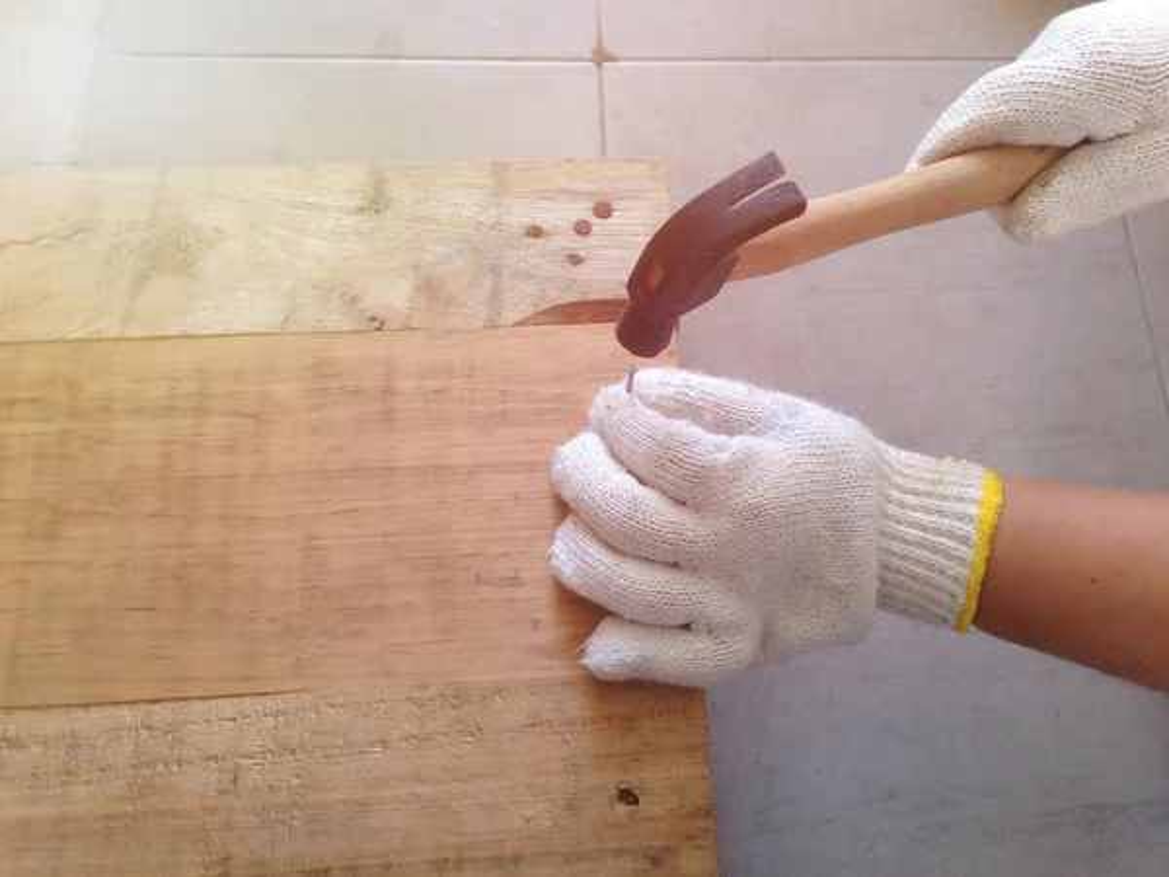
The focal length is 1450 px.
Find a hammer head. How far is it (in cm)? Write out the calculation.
Location: (702, 250)
Edges: (618, 340), (782, 164)
Span in the image = sqrt((782 - 618)^2 + (340 - 164)^2) = 241 px
Real span ≈ 9.8 cm
Depth = focal length * real span / span in the image = 1450 * 9.8 / 241 = 59.0 cm
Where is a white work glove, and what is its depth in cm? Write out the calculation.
Location: (754, 529)
Edges: (567, 521), (988, 536)
Span in the image = sqrt((988 - 567)^2 + (536 - 521)^2) = 421 px
Real span ≈ 18.7 cm
Depth = focal length * real span / span in the image = 1450 * 18.7 / 421 = 64.4 cm
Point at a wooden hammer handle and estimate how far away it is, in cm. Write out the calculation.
Location: (895, 205)
Edges: (731, 275), (1062, 151)
Span in the image = sqrt((1062 - 731)^2 + (275 - 151)^2) = 353 px
Real span ≈ 15.6 cm
Depth = focal length * real span / span in the image = 1450 * 15.6 / 353 = 64.1 cm
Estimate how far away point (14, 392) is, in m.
0.70
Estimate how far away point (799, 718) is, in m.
0.83
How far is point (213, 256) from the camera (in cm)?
72.5
